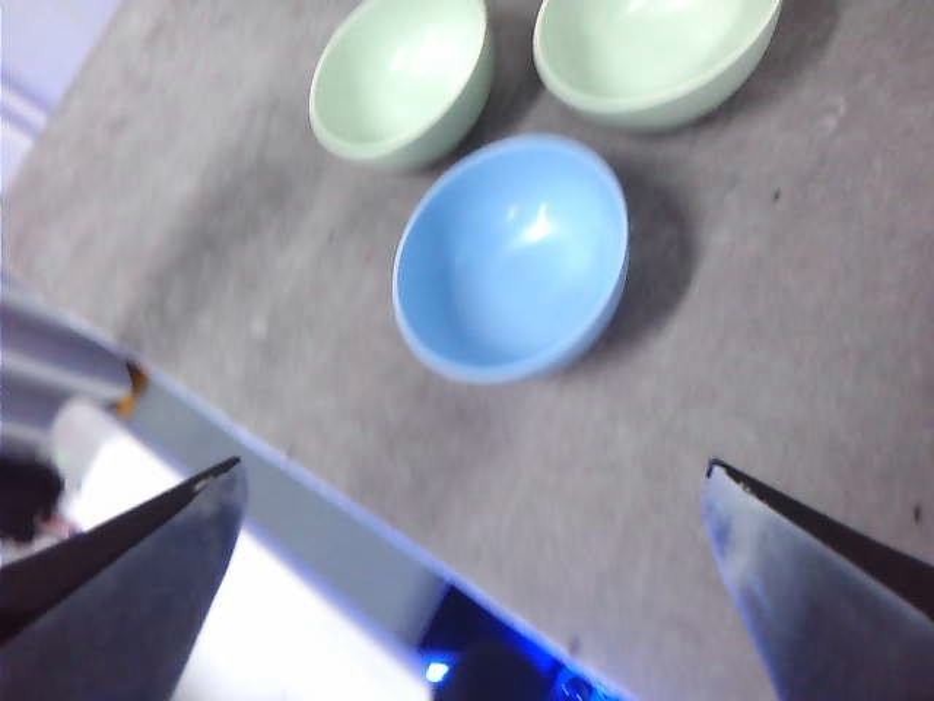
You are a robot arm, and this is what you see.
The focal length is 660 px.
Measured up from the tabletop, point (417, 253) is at 4.3 cm.
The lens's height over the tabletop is 33.8 cm.
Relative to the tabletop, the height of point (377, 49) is 3.7 cm.
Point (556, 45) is 4.4 cm above the tabletop.
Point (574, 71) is 3.0 cm above the tabletop.
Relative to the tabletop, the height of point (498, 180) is 3.8 cm.
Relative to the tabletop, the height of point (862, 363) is 0.0 cm.
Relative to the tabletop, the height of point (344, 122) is 3.8 cm.
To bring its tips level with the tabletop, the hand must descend 21.7 cm.
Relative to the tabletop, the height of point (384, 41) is 3.7 cm.
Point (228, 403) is 0.0 cm above the tabletop.
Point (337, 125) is 4.3 cm above the tabletop.
